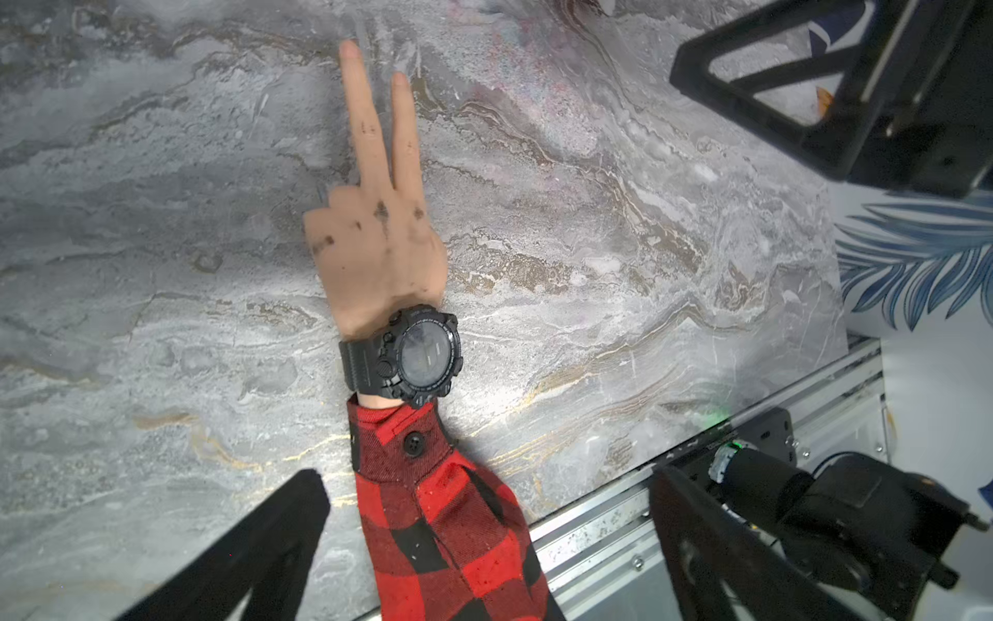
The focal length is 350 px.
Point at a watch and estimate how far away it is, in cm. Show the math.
Position in the image: (405, 363)
Edges: (344, 370), (460, 348)
Size in pixels = sqrt((460 - 344)^2 + (370 - 348)^2) = 118 px
Real size: about 6.7 cm
Depth = focal length * real size / size in pixels = 350 * 6.7 / 118 = 19.9 cm
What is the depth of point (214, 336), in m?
0.215
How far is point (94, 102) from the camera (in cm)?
19.4
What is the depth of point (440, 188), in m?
0.261
